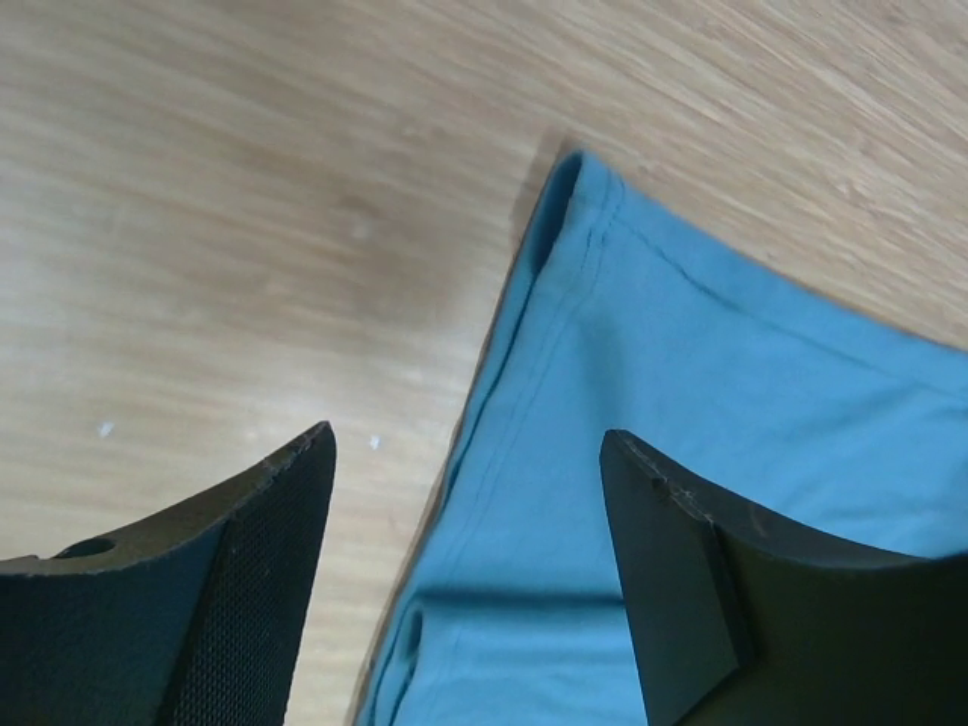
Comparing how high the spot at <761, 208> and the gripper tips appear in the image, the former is higher.
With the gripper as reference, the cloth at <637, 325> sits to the right.
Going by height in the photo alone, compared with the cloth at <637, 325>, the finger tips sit lower.
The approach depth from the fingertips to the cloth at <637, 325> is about 7 cm.
